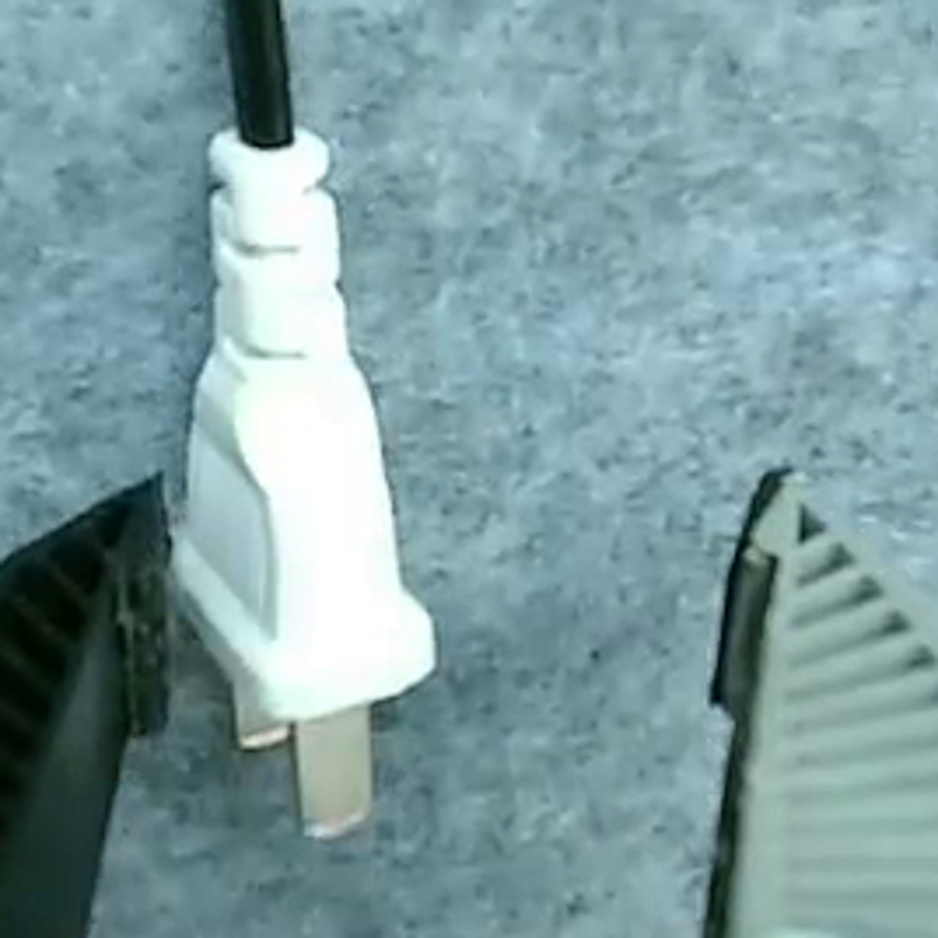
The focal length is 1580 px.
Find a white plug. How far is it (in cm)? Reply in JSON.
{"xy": [285, 547], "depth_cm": 11.4}
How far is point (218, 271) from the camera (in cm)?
11.4
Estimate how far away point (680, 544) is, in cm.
13.6
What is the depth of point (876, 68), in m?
0.116
